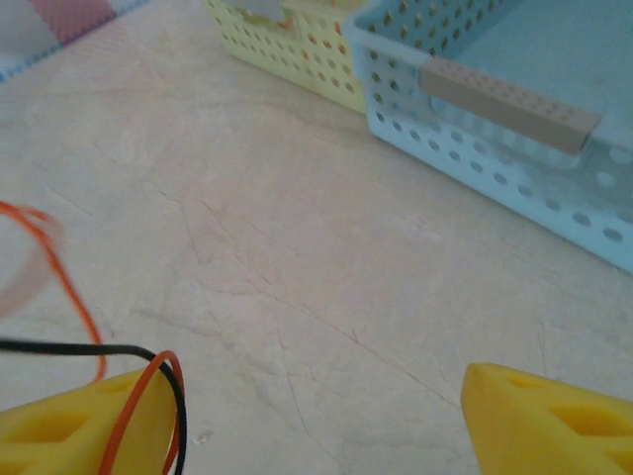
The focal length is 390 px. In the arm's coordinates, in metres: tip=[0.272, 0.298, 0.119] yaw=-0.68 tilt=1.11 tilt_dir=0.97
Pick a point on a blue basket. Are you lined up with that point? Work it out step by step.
Blue basket: at (495, 129)
Going straight down, the gripper lands at: (356, 453)
Offset right in the picture ≈ 0.082 m
Offset up in the picture ≈ 0.126 m
Picture right, in the arm's axes = (cos(yaw), sin(yaw)) = (cos(-0.68), sin(-0.68)) = (0.778, -0.629)
Picture up, in the arm's axes = (-sin(yaw), cos(yaw)) = (0.629, 0.778)
Move = offset right × picture right + offset up × picture up = 0.082 × (0.778, -0.629) + 0.126 × (0.629, 0.778) = (0.143, 0.046) m
Goal = tip + move = (0.272, 0.298) + (0.143, 0.046) = (0.415, 0.344) m
Length of the move = √(0.143² + 0.046²) = 0.150 m
Lined up (within 0.02 m)? 0.150 ≥ 0.02, so no
